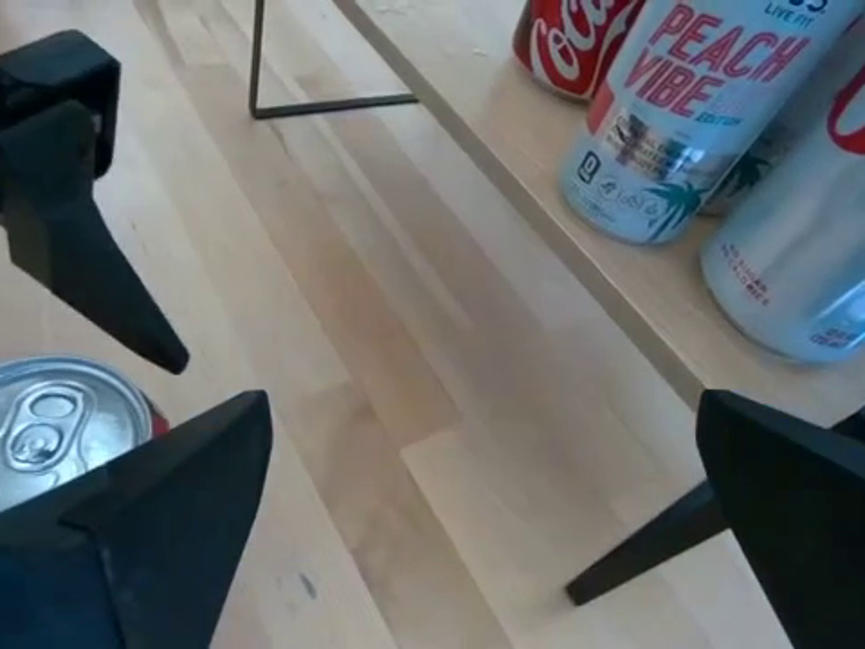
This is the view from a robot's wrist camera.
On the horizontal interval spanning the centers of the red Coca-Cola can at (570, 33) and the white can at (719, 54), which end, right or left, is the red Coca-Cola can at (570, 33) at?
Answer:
left
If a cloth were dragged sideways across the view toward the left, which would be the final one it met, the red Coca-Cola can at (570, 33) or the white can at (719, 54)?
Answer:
the red Coca-Cola can
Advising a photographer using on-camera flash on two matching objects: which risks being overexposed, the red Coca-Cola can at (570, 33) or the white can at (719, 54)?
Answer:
the white can
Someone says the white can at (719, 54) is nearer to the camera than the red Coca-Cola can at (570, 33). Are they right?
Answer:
yes
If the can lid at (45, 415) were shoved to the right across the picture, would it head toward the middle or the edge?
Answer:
the middle
